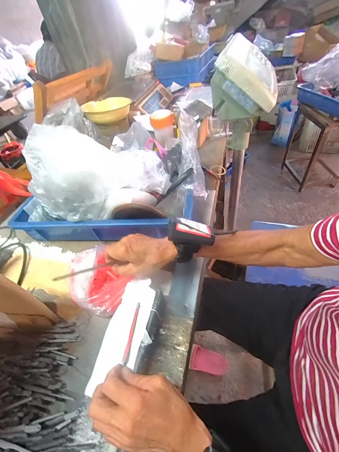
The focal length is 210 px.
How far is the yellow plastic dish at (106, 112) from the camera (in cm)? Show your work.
Edge pixels: (82, 111), (132, 101)
True size across the view ≈ 20.2 cm
Size in pixels = sqrt((132 - 82)^2 + (111 - 101)^2) = 51 px
Distance = focal length * true size / size in pixels = 210 * 20.2 / 51 = 83.2 cm
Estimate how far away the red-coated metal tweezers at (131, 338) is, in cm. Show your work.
Edge pixels: (139, 302), (123, 366)
True size across the view ≈ 9.7 cm
Size in pixels = sqrt((139 - 123)^2 + (366 - 302)^2) = 66 px
Distance = focal length * true size / size in pixels = 210 * 9.7 / 66 = 30.9 cm
